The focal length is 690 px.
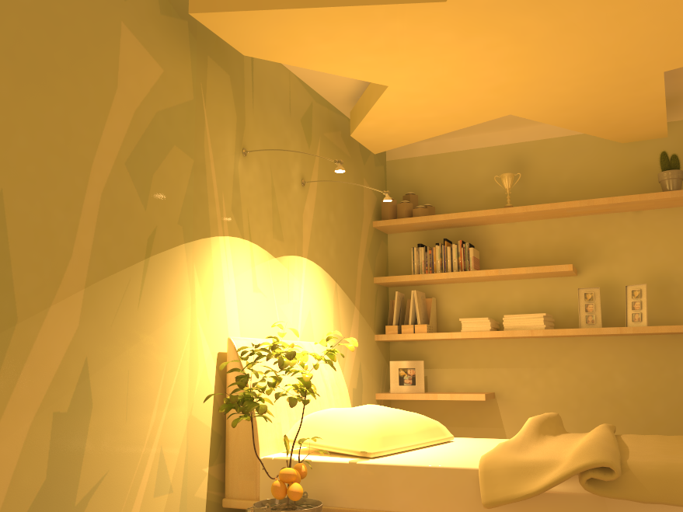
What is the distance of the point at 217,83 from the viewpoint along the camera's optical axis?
10.5ft

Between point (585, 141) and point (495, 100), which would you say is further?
point (585, 141)

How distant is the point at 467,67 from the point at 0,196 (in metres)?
2.14

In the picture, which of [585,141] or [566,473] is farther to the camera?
[585,141]

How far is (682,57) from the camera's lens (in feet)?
10.5

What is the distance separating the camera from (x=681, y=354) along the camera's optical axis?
13.9 ft

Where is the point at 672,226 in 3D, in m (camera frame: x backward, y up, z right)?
(-4.35, 0.19, 2.10)

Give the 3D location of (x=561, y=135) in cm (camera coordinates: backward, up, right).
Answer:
(-472, 82, 150)

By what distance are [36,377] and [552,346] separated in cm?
337

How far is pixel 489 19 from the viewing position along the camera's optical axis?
9.27 feet

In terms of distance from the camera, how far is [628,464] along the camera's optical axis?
2296mm

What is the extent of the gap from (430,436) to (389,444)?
1.23 feet

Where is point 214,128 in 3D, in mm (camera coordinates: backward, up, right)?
(-3140, 578, -574)

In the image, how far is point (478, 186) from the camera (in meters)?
4.91

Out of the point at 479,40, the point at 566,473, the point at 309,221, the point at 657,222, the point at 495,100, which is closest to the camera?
the point at 566,473

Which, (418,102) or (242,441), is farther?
(418,102)

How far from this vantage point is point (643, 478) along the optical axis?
2236 mm

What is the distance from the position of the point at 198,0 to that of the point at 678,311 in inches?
132

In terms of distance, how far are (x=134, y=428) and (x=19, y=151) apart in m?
1.05

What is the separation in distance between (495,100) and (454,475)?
80.5 inches

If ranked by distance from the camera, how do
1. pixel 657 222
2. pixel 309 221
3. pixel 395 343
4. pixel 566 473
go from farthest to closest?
pixel 395 343, pixel 657 222, pixel 309 221, pixel 566 473

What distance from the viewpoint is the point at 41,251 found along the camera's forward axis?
2186 mm

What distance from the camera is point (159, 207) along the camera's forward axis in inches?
108
